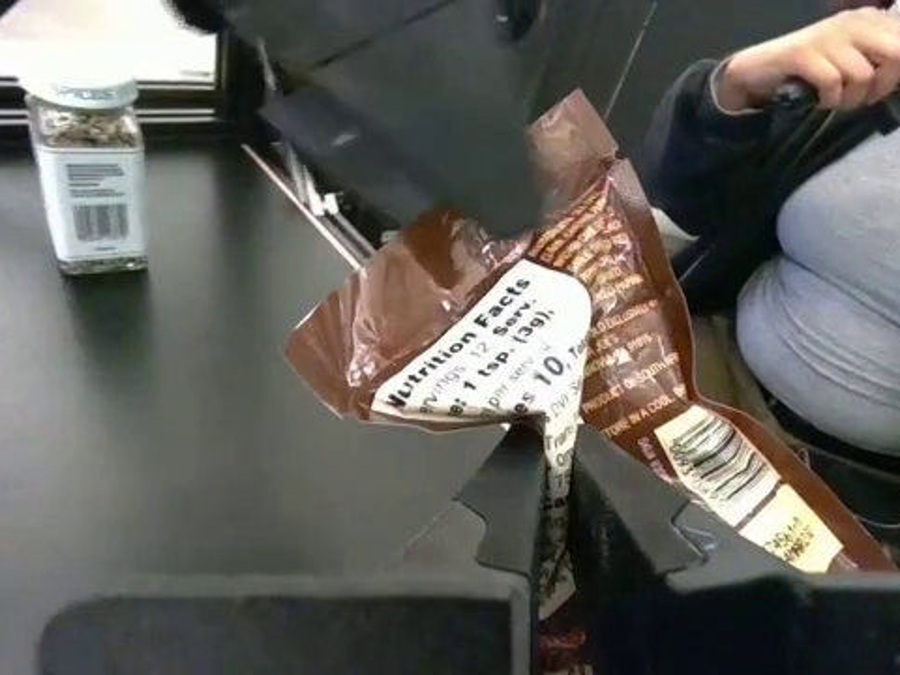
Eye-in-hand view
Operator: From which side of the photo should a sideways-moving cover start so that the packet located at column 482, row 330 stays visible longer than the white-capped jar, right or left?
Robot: Left.
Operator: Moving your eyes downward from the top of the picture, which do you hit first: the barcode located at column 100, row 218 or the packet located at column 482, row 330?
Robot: The barcode.
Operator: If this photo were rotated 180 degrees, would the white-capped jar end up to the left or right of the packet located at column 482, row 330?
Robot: Right.
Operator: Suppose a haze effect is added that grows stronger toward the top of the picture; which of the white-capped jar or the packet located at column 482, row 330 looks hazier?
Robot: The white-capped jar.
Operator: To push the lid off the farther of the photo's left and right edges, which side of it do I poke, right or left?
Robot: Left.
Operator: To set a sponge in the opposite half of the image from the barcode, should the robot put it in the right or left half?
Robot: Right.
